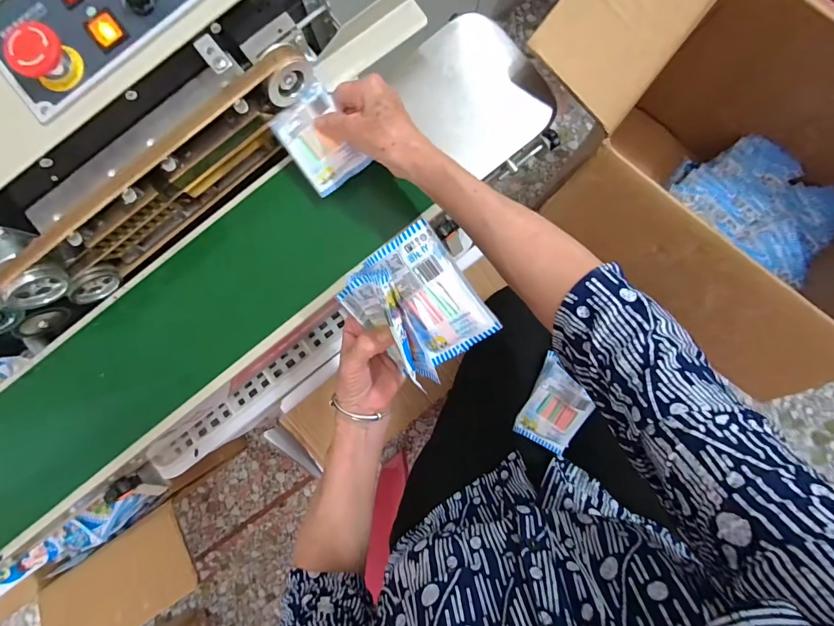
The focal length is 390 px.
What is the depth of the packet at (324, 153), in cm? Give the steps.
Edge pixels: (300, 90), (359, 173)
Physical span ≈ 10.1 cm
Apparent span = √((359 - 300)² + (173 - 90)²) = 102 px
Depth = focal length · physical span / apparent span = 390 · 10.1 / 102 = 38.6 cm
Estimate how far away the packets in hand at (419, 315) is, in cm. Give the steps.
Edge pixels: (374, 251), (464, 353)
Physical span ≈ 10.9 cm
Apparent span = √((464 - 374)² + (353 - 251)²) = 136 px
Depth = focal length · physical span / apparent span = 390 · 10.9 / 136 = 31.3 cm
